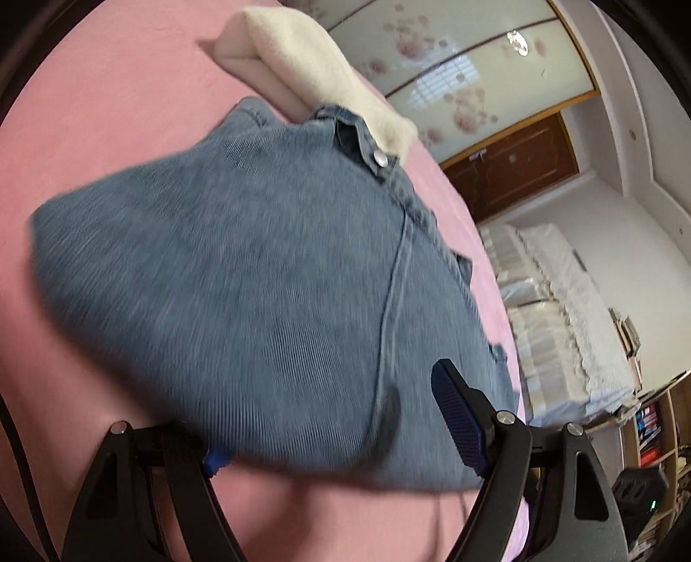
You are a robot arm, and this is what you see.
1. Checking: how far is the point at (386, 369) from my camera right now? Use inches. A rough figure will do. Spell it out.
Five inches
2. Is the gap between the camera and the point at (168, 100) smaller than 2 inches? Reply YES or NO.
NO
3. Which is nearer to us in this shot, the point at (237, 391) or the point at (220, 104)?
The point at (237, 391)
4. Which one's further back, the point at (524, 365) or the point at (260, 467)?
The point at (524, 365)
